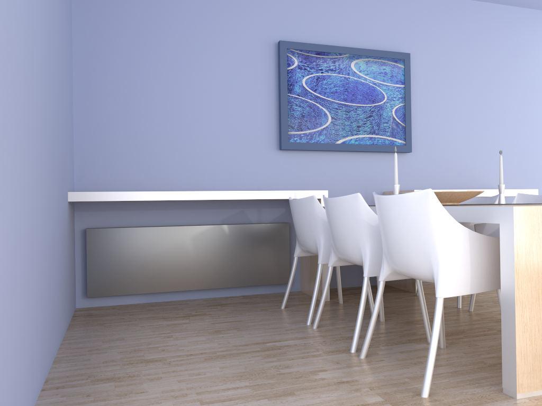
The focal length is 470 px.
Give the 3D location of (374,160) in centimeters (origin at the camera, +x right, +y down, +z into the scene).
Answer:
(93, -38, 422)

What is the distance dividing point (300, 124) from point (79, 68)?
1.76 metres

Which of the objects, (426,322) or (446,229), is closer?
(446,229)

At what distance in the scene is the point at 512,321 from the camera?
1759 millimetres

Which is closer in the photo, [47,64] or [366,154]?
[47,64]

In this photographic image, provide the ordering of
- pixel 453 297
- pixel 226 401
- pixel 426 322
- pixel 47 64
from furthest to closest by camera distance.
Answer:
pixel 453 297 → pixel 426 322 → pixel 47 64 → pixel 226 401

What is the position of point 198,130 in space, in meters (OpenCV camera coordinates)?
(-0.57, -0.57, 3.73)

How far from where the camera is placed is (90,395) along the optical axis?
1844 millimetres

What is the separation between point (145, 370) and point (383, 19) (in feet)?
11.8

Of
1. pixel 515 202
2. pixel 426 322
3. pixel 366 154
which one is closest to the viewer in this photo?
pixel 426 322

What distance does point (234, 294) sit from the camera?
3809 mm

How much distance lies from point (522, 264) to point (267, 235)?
228 cm

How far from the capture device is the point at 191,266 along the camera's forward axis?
3.63 metres

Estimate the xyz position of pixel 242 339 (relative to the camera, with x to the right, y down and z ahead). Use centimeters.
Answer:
(-16, 75, 257)

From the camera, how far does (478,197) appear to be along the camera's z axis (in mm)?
3691

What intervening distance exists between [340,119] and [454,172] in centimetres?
131

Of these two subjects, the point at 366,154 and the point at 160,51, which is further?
the point at 366,154

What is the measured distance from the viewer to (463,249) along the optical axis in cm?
186

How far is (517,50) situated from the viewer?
4.73m

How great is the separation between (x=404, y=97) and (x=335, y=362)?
2.82m

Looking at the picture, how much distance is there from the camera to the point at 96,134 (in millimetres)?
3494

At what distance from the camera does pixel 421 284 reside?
2.48m

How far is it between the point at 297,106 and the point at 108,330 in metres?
2.26
